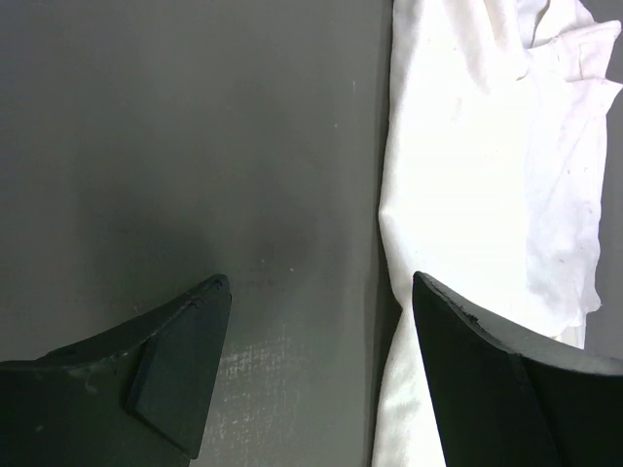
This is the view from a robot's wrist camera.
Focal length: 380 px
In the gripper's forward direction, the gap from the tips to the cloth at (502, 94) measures 114 millimetres.
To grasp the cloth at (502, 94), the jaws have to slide right.
